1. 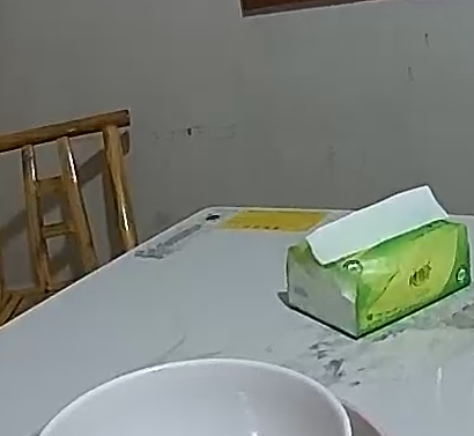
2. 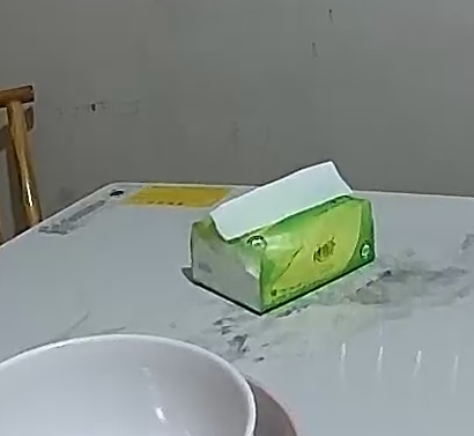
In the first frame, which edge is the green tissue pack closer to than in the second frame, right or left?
Right
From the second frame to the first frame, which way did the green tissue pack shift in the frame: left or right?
Right
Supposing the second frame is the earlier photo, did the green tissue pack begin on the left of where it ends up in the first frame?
Yes
